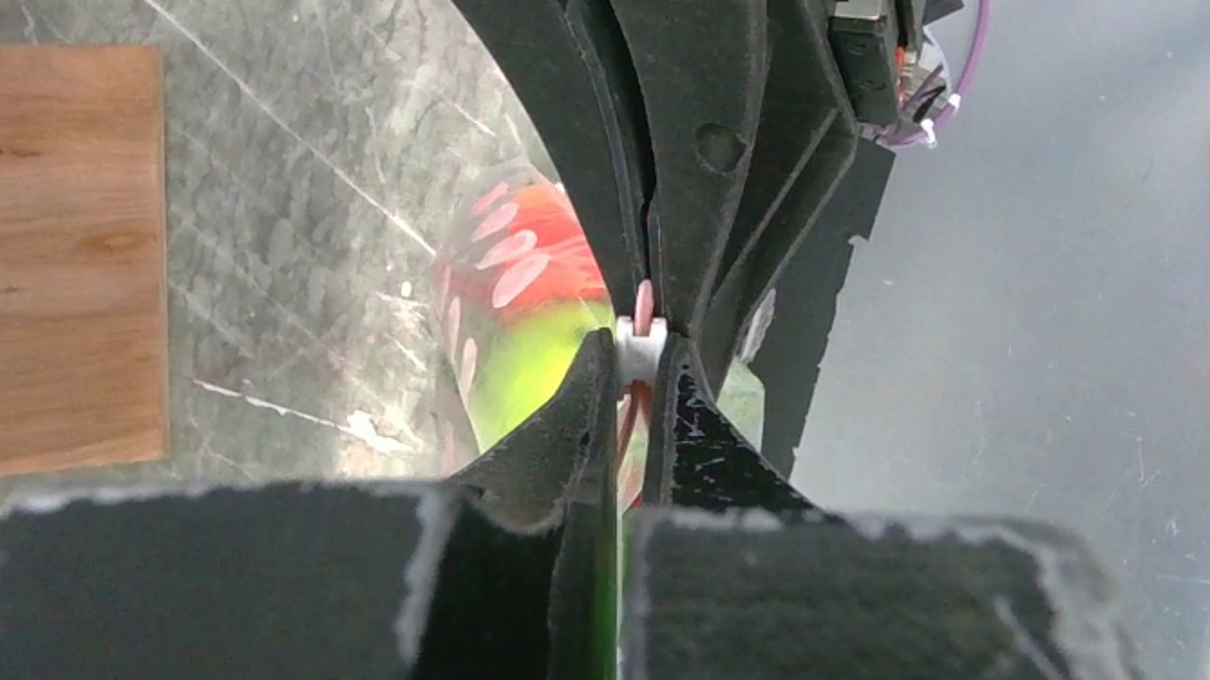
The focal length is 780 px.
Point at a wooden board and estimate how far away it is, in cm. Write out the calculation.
Location: (44, 114)
Edges: (39, 47), (48, 469)
Size in pixels = √((48 - 39)² + (469 - 47)²) = 422 px
True size ≈ 22.0 cm
Depth = focal length × true size / size in pixels = 780 × 22.0 / 422 = 40.7 cm
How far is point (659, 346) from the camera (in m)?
0.13
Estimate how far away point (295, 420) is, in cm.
42.8
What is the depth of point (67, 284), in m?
0.40
